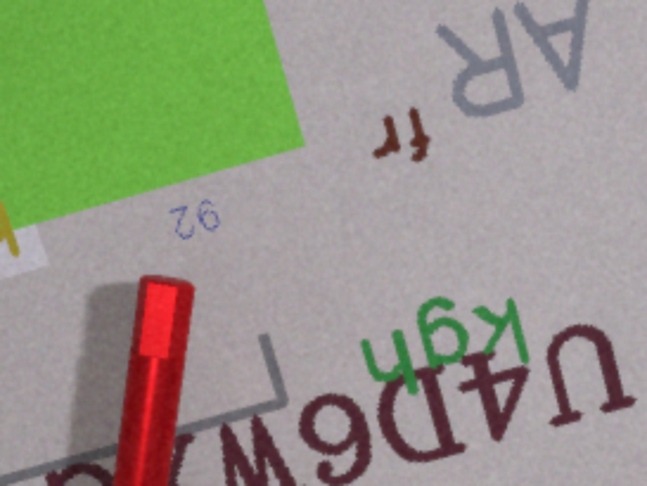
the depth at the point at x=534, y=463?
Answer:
around 14.8 centimetres
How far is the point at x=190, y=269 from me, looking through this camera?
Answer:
around 14.8 centimetres
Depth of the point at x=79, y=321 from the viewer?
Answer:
around 14.9 centimetres
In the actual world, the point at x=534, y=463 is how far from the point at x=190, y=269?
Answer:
around 5.7 centimetres
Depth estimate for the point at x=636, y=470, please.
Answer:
around 14.7 centimetres
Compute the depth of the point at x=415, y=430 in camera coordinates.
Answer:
around 14.8 centimetres
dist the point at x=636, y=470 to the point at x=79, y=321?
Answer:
around 8.4 centimetres
